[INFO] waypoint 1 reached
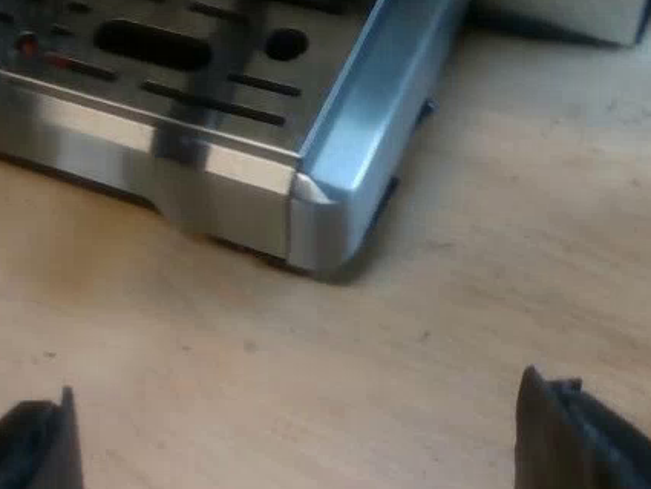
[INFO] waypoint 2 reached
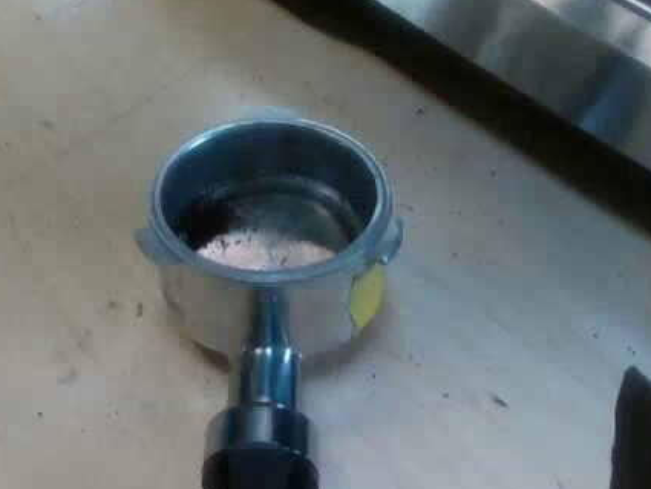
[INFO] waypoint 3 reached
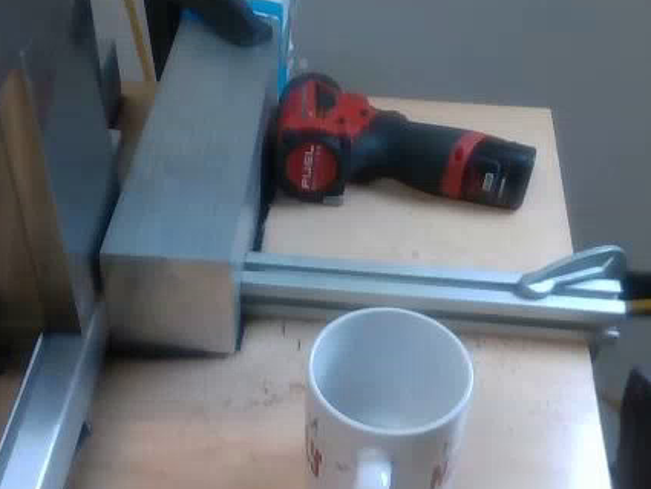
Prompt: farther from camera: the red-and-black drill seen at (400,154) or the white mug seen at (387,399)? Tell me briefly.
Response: The red-and-black drill, I'd say.

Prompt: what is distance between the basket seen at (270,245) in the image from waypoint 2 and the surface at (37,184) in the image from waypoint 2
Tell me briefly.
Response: About 7.7 centimeters.

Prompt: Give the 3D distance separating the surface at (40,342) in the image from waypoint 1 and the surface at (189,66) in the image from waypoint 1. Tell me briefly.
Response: About 13.6 centimeters.

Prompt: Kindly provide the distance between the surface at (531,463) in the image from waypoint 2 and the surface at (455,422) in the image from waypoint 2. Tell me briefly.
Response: About 2.1 centimeters apart.

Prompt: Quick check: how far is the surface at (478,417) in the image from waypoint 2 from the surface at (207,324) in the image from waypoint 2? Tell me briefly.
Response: Estimated: 7.3 centimeters.

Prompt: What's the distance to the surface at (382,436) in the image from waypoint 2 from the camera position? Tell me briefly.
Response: Maybe 23.3 centimeters.

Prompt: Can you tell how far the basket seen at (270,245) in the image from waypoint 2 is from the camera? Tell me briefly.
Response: 25.0 centimeters or so.

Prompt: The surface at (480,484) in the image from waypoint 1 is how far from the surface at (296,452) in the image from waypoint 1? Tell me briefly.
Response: approx 7.0 centimeters

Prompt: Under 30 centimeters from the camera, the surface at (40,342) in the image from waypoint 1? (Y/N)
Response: N

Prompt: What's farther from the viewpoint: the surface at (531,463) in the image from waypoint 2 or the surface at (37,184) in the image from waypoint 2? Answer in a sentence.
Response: The surface at (37,184) in the image from waypoint 2 is deeper.

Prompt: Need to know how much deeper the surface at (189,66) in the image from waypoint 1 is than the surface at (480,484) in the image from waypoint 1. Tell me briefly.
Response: Just about 6.3 centimeters.

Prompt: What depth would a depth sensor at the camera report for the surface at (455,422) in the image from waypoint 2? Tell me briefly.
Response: Looks like 23.7 centimeters.

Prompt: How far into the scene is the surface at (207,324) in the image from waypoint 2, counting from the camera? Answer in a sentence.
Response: I'd say 22.6 centimeters.

